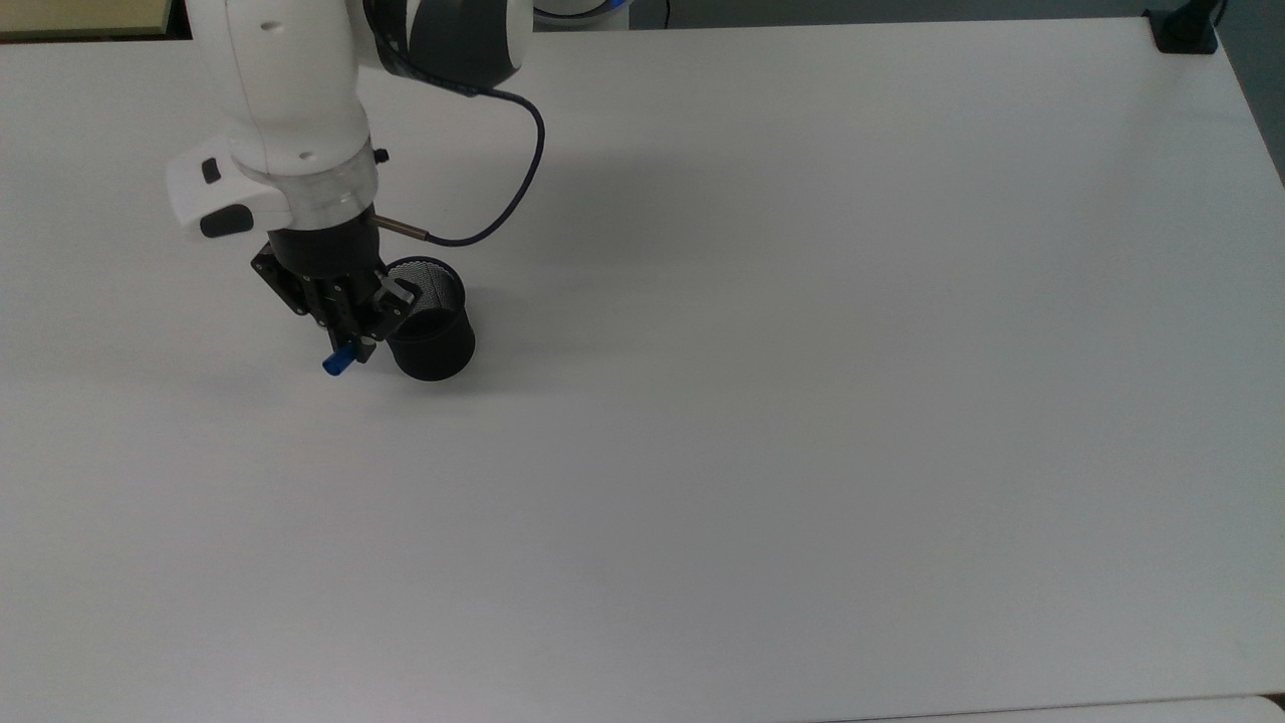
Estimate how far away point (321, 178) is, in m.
0.560
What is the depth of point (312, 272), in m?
0.631
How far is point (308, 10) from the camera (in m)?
0.482
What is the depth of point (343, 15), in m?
0.512
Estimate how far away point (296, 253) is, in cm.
61.8
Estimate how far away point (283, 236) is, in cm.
60.7
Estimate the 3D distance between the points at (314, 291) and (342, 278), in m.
0.031
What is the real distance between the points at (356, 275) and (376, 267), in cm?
1.6
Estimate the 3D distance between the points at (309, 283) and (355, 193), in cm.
11.6
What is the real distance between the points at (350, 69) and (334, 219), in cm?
10.3
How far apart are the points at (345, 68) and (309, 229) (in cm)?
12.7
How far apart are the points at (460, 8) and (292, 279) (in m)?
0.280
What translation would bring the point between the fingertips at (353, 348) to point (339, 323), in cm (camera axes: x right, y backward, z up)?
-0.4, 2.2, 2.0
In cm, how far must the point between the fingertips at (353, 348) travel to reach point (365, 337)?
3.9
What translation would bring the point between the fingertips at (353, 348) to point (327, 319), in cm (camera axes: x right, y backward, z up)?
-0.7, 4.2, 2.3
